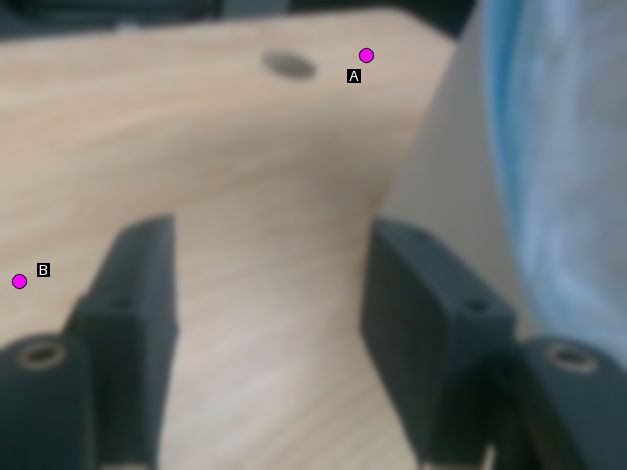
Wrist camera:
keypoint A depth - 55.3 centimeters.
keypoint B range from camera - 24.0 centimeters.
